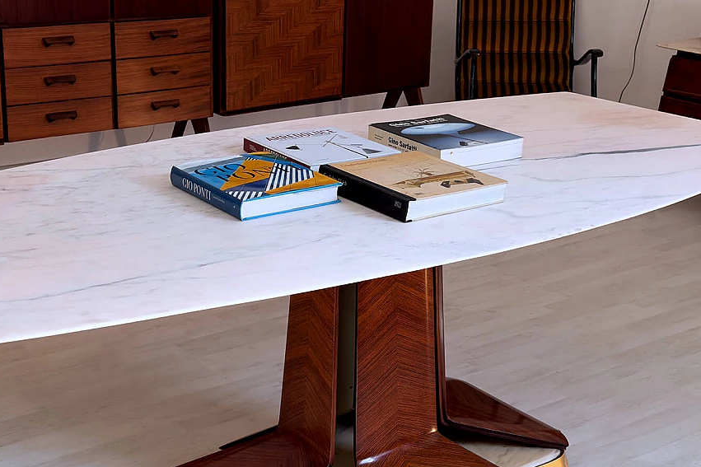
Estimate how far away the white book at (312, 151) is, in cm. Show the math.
Opposite edges: (244, 138), (399, 152)
True span ≈ 31.5 cm
Span in the image = √((399 − 244)² + (152 − 138)²) = 156 px
Focal length ≈ 1040 px
Depth = focal length × true span / span in the image = 1040 × 31.5 / 156 = 210.0 cm
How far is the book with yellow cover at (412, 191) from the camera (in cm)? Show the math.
Opposite edges: (319, 171), (506, 187)
True span ≈ 33.3 cm
Span in the image = √((506 − 319)² + (187 − 171)²) = 188 px
Depth = focal length × true span / span in the image = 1040 × 33.3 / 188 = 184.2 cm
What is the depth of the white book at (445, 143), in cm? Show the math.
Opposite edges: (373, 123), (515, 159)
True span ≈ 30.1 cm
Span in the image = √((515 − 373)² + (159 − 123)²) = 146 px
Depth = focal length × true span / span in the image = 1040 × 30.1 / 146 = 214.4 cm
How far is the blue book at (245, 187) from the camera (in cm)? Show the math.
Opposite edges: (170, 174), (341, 183)
True span ≈ 30.1 cm
Span in the image = √((341 − 170)² + (183 − 174)²) = 171 px
Depth = focal length × true span / span in the image = 1040 × 30.1 / 171 = 183.1 cm
